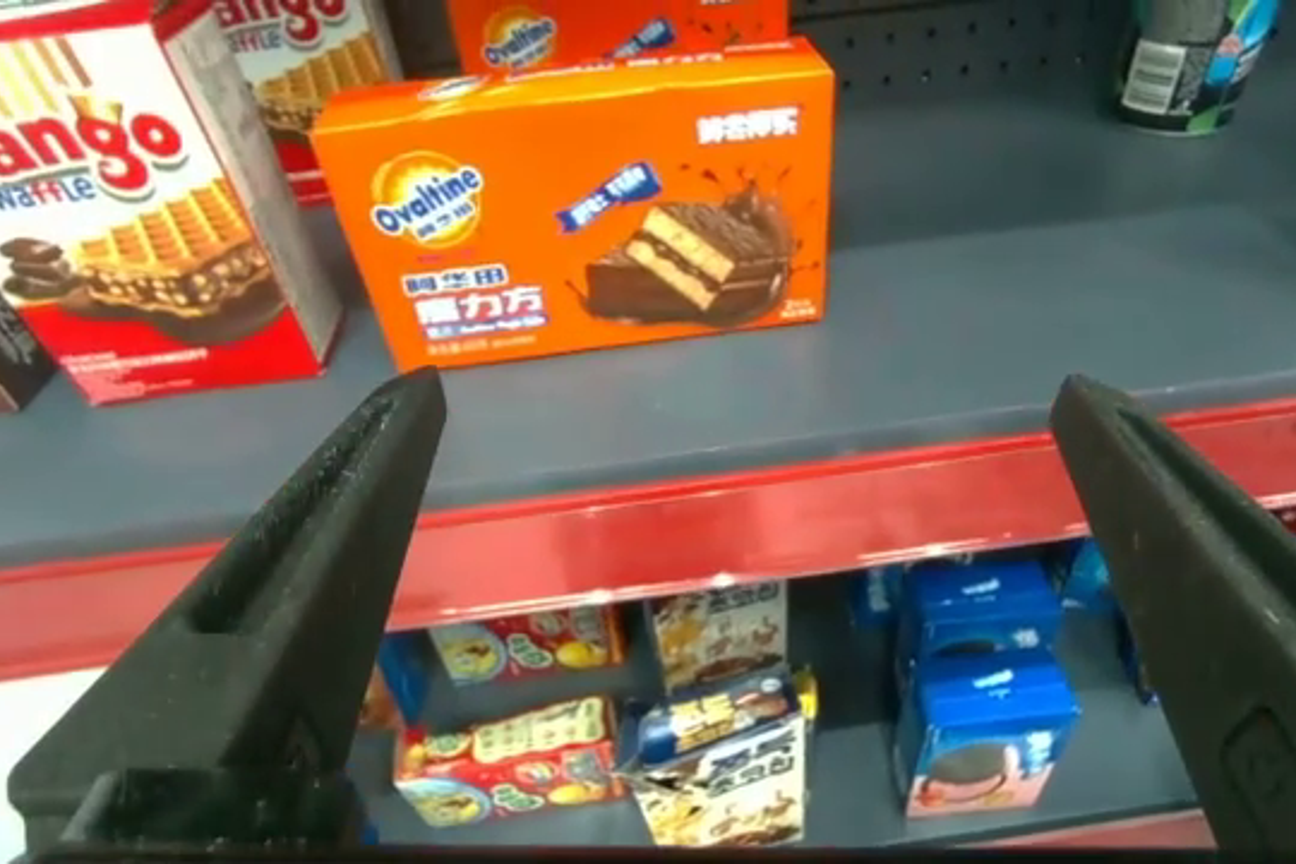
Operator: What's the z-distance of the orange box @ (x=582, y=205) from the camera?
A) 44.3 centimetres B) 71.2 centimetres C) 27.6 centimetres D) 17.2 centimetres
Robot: C
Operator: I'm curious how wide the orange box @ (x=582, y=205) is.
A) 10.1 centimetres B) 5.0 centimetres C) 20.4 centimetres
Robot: A
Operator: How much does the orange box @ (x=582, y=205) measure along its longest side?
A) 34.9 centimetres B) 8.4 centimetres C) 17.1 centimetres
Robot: C
